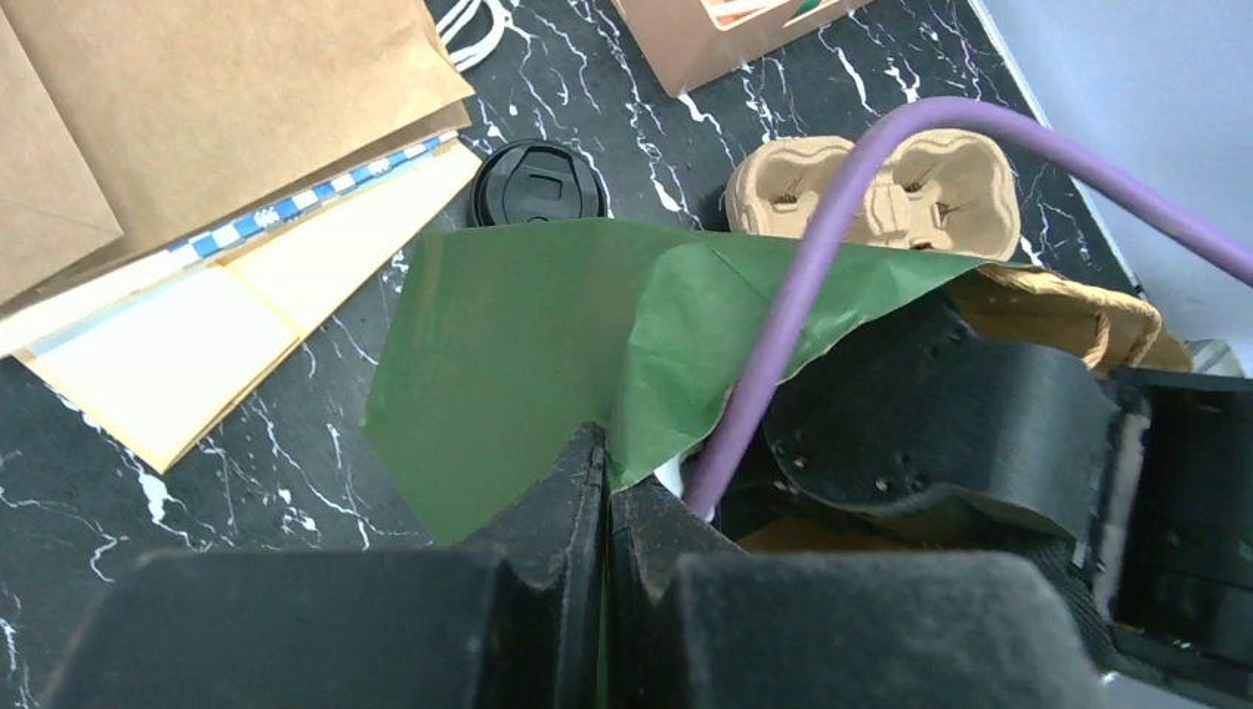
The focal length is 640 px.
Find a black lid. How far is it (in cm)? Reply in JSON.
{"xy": [537, 183], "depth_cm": 39.8}
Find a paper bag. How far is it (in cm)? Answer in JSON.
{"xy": [223, 99], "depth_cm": 35.0}
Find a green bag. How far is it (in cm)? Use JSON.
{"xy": [581, 321], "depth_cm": 15.0}
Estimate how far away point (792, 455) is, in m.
0.163
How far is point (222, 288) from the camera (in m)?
0.372
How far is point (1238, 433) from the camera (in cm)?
15.5
